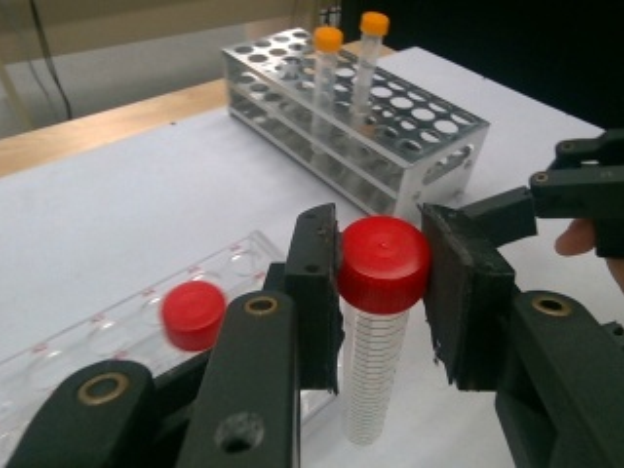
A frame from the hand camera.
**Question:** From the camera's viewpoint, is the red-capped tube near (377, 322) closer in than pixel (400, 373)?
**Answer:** yep

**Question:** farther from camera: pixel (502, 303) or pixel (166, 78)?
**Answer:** pixel (166, 78)

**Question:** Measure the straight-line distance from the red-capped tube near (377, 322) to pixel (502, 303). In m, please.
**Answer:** ~0.03 metres

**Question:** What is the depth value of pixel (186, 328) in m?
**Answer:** ~0.13 metres

